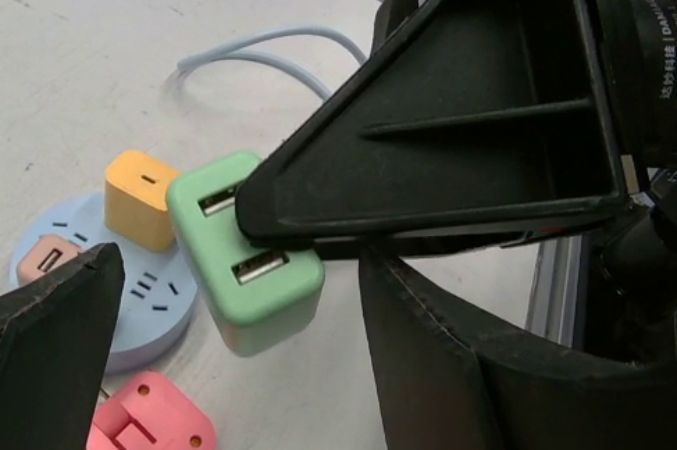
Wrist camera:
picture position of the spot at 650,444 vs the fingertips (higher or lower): lower
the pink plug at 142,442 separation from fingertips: 154 mm
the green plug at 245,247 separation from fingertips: 28 mm
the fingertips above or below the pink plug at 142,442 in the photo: above
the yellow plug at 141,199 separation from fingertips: 138 mm
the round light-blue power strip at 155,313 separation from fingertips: 150 mm
